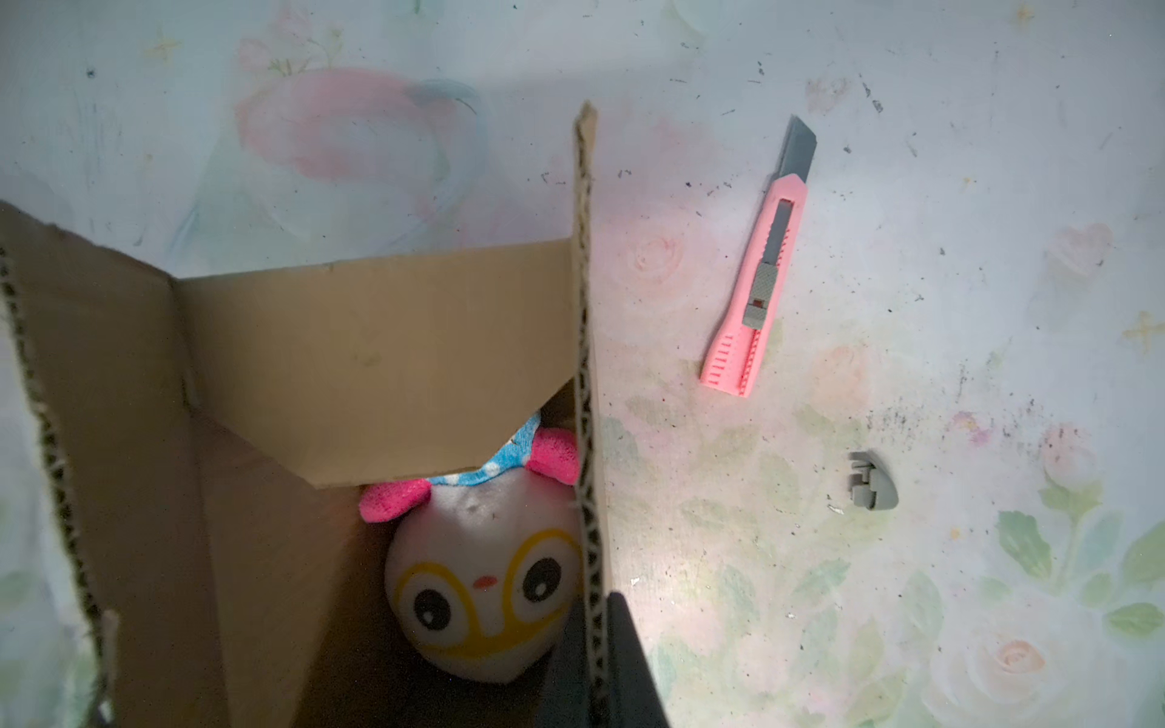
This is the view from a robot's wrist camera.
To pick up the pink utility knife at pixel <742, 337>, how wide is it across?
[A] 0.014 m
[B] 0.029 m
[B] 0.029 m
Estimate the true distance between the pink utility knife at pixel <742, 337> and the plush toy at pixel <483, 567>.
[A] 0.105 m
[B] 0.210 m
[B] 0.210 m
How far away does the pink utility knife at pixel <742, 337> sit from the point where this was shot?
[A] 0.282 m
[B] 0.579 m
[A] 0.282 m
Camera-to-plush toy at pixel <483, 567> range?
[A] 0.423 m
[B] 0.214 m
[B] 0.214 m
